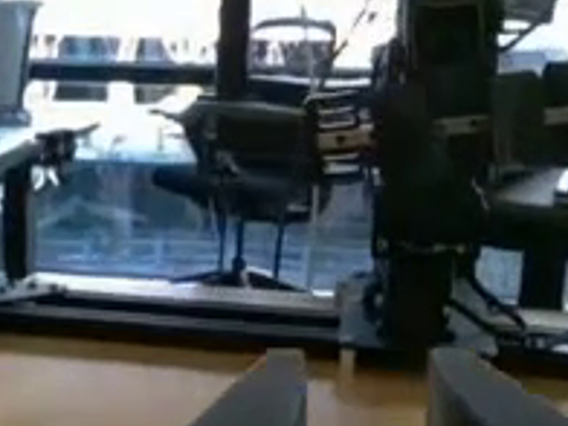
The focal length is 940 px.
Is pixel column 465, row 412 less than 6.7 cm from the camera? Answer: no
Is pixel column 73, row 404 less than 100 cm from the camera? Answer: yes
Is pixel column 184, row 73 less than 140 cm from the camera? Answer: no
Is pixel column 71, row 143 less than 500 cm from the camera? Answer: yes
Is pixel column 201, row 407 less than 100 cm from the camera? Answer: yes
